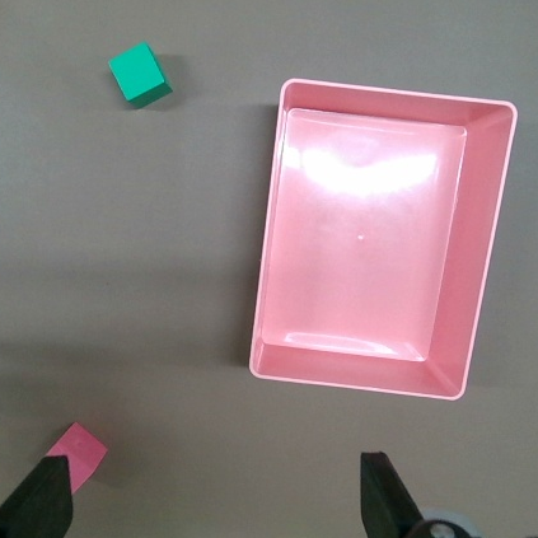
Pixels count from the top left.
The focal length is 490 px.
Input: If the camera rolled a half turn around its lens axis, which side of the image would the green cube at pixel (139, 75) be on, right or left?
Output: right
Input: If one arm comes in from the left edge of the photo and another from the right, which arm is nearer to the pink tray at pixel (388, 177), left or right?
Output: right
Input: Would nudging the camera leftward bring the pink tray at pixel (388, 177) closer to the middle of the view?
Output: no
